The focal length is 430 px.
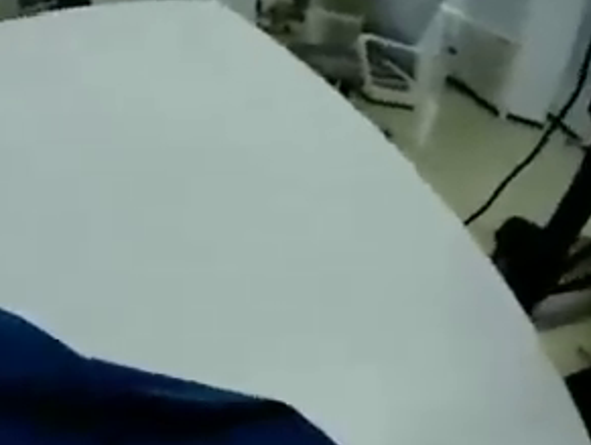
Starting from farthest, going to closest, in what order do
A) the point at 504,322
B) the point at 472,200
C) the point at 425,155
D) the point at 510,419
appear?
the point at 425,155
the point at 472,200
the point at 504,322
the point at 510,419

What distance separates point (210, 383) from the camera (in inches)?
5.44

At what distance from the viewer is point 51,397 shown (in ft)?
0.379

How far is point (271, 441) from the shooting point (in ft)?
0.407

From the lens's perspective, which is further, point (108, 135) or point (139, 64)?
point (139, 64)

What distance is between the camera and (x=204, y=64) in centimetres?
41.5

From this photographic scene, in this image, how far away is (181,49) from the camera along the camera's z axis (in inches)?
17.95

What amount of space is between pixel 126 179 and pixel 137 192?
0.048 ft

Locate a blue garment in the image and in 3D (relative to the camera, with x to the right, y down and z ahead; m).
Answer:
(78, 407), at (-0.069, 0.058, 0.116)

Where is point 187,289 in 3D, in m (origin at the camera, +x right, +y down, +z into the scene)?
(-0.044, 0.027, 0.171)

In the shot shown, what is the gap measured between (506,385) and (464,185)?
2.197 m

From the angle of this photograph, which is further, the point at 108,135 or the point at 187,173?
the point at 108,135

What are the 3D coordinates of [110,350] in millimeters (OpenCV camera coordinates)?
(-66, 45, 140)

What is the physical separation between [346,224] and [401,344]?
0.251 ft

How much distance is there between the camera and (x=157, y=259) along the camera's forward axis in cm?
18.2

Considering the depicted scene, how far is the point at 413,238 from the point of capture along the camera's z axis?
23.3cm

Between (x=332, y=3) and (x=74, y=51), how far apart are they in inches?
106.14

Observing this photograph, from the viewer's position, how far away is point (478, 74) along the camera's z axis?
11.808 feet
